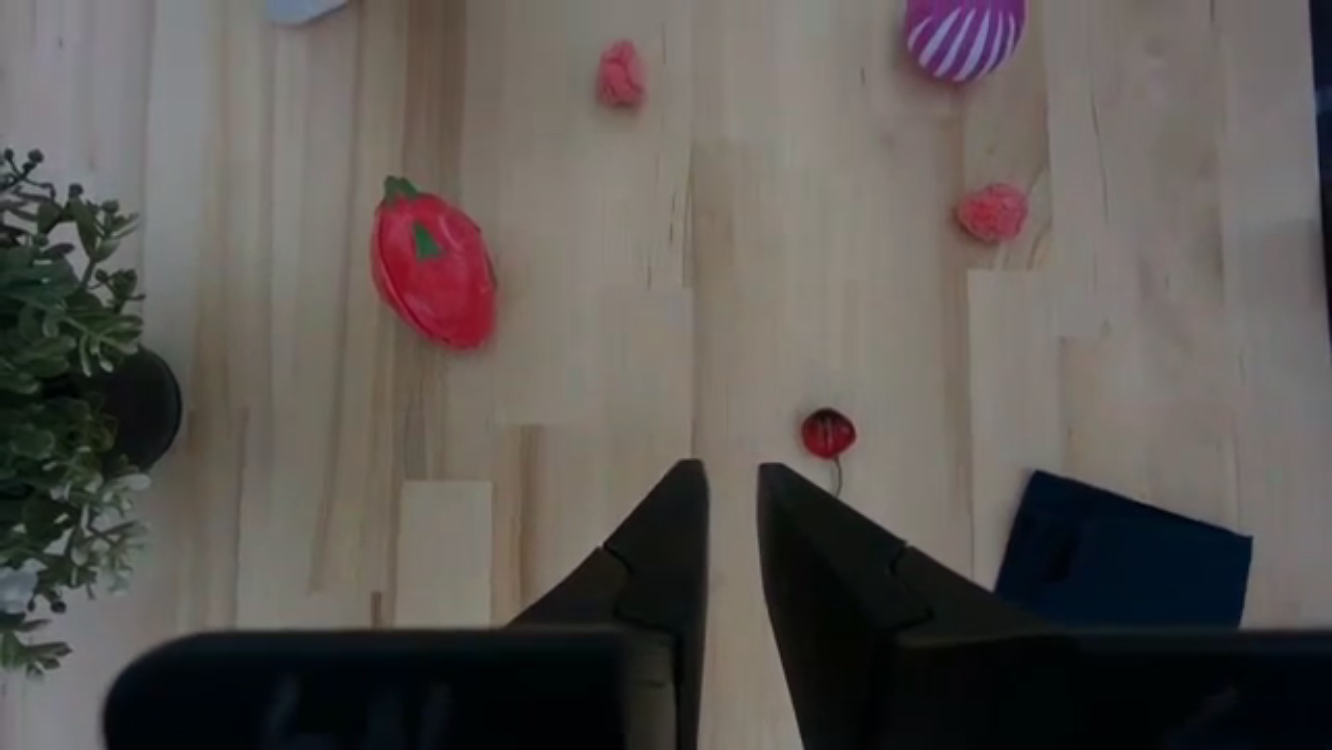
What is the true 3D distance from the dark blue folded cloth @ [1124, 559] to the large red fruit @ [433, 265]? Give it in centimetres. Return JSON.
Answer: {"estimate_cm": 34.2}
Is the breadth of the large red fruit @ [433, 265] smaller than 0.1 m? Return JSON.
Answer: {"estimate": true}
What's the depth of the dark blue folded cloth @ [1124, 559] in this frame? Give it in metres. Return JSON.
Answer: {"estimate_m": 0.318}
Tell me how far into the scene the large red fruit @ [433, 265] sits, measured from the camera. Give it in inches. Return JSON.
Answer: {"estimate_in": 10.8}
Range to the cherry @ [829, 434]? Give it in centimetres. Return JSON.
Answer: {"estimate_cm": 30.9}
